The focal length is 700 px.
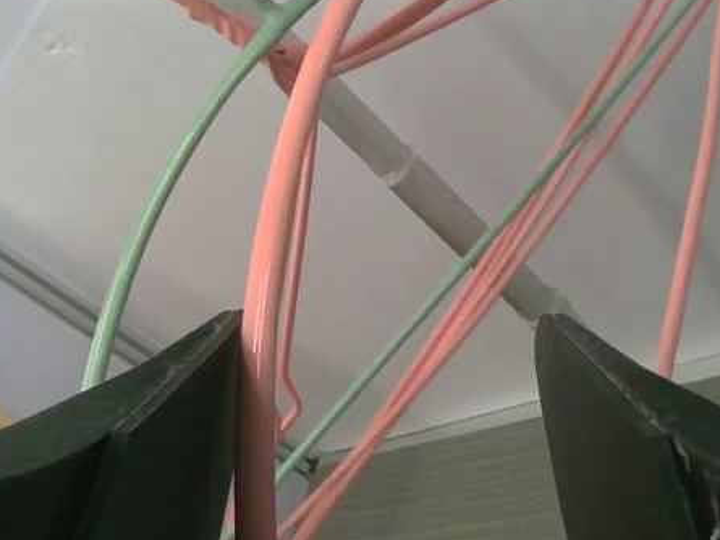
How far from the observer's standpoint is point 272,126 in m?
0.578

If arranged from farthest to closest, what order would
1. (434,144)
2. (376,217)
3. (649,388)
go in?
(376,217), (434,144), (649,388)

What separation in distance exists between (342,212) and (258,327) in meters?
0.497

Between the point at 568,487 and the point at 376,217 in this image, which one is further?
the point at 376,217

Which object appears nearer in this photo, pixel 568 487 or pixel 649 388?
pixel 649 388

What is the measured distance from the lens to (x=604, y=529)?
101 mm

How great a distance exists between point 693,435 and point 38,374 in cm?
89.0

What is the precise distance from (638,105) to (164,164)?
16.63 inches

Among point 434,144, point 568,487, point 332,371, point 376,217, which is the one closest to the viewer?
point 568,487

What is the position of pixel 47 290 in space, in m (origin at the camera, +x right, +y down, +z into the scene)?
(-0.380, 0.024, 0.878)

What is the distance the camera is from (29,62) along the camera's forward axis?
619 mm

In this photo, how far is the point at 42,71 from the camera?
623 mm

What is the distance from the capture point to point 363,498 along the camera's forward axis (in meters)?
0.853

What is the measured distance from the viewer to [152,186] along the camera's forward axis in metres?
0.690

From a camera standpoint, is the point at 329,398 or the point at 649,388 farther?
the point at 329,398

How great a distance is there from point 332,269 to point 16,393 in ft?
1.386

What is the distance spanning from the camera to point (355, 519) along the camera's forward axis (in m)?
0.837

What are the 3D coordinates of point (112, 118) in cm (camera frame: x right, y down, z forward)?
(-22.1, -13.6, 63.7)

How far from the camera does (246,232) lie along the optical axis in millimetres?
691

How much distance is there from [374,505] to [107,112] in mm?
518

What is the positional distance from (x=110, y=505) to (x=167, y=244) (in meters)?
0.697

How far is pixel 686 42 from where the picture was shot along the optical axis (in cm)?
40.7

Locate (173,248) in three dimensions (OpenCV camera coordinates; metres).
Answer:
(-0.196, -0.024, 0.755)
